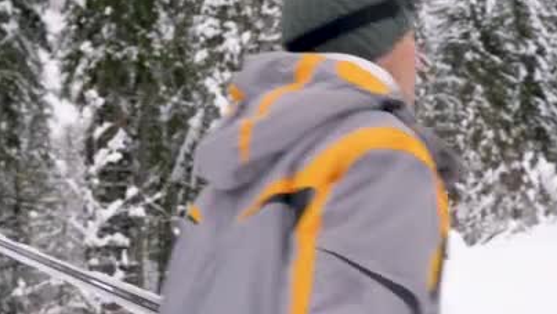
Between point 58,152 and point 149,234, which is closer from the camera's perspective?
point 149,234

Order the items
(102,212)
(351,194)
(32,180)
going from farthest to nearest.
(32,180)
(102,212)
(351,194)

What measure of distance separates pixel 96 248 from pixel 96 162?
5.31ft

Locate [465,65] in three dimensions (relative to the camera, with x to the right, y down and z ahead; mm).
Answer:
(7972, -3903, 26760)

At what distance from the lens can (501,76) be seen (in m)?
27.0

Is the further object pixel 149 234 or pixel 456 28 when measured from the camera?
pixel 456 28

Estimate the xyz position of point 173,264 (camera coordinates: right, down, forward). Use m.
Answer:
(-0.24, 0.25, 1.48)

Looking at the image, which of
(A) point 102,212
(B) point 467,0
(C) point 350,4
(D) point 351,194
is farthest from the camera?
(B) point 467,0

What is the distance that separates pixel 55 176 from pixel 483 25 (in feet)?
60.1

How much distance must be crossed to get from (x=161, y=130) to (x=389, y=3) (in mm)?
18860

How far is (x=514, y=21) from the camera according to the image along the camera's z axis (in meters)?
28.3

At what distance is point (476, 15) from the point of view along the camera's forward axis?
1070 inches

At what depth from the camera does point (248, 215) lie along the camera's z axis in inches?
49.2

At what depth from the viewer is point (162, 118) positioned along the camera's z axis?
19.6 meters

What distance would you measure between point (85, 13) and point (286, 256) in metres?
18.1

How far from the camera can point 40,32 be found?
1994 cm

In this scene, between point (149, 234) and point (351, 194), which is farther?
point (149, 234)

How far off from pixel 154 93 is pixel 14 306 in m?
9.82

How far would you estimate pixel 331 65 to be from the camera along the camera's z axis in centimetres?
131

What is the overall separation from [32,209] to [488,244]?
19.3 metres

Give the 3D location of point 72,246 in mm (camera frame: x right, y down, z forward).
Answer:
(-9330, 4093, 29707)

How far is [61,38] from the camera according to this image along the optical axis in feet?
63.6

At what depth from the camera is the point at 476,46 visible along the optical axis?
2666 centimetres
